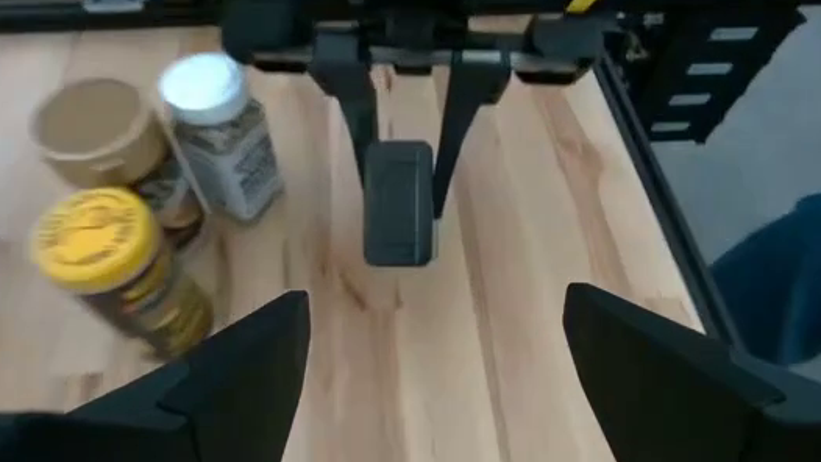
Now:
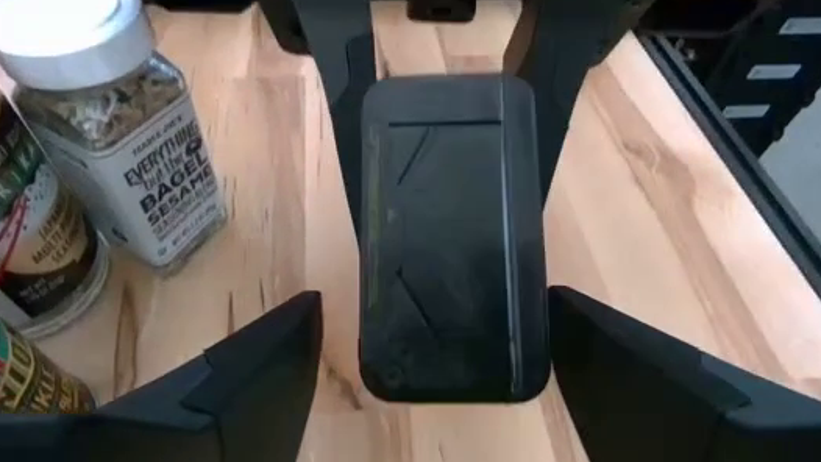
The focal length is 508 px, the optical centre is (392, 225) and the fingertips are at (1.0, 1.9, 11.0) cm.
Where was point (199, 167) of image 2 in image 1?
[269, 158]
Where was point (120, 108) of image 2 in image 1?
[233, 131]
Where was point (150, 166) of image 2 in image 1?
[245, 161]
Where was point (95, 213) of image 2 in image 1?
[207, 190]
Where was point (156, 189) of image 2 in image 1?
[248, 174]
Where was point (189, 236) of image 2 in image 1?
[263, 200]
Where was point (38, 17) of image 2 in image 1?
[190, 84]
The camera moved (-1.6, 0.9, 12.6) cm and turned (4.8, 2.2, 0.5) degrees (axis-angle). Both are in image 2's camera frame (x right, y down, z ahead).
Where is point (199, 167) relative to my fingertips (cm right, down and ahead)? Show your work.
Same point in image 1: (269, 158)
Lens distortion: small
Without the rotation = (269, 158) rotated by (-4.8, -2.2, -0.5) degrees = (249, 202)
Shift in x = 249 − 199 = 50 px
Pixels from centre = 249 − 392 = -143 px
Depth = (focal length × move right − pixels from centre × move ahead) ÷ shift = (508 × (-1.6) − (-143) × 12.6) ÷ 50 = (-812.8 − (-1801.8)) ÷ 50 = 989 ÷ 50 = 19.8 cm
Right of the camera = (x − centre x) × depth ÷ focal length = (199 − 392) × 19.8 ÷ 508 = -7.5 cm
Down from the camera = (y − centre y) × depth ÷ focal length = (167 − 225) × 19.8 ÷ 508 = -2.3 cm
From the fingertips = (right, down, depth) − fingertips = (-7.5, -2.3, 19.8) − (1.0, 1.9, 11.0) = (-8.5, -4.2, 8.8) cm
Between the fingers? no
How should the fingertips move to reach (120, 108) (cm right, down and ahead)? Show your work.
Same point in image 1: (233, 131)
Lens distortion: small
Without the rotation = (233, 131) rotated by (-4.8, -2.2, -0.5) degrees = (213, 175)
Shift in x = 213 − 120 = 93 px
Pixels from centre = 213 − 392 = -179 px
Depth = (focal length × move right − pixels from centre × move ahead) ÷ shift = (508 × (-1.6) − (-179) × 12.6) ÷ 93 = (-812.8 − (-2255.4)) ÷ 93 = 1442.6 ÷ 93 = 15.5 cm
Right of the camera = (x − centre x) × depth ÷ focal length = (120 − 392) × 15.5 ÷ 508 = -8.3 cm
Down from the camera = (y − centre y) × depth ÷ focal length = (108 − 225) × 15.5 ÷ 508 = -3.6 cm
From the fingertips = (right, down, depth) − fingertips = (-8.3, -3.6, 15.5) − (1.0, 1.9, 11.0) = (-9.3, -5.5, 4.5) cm
Between the fingers? no
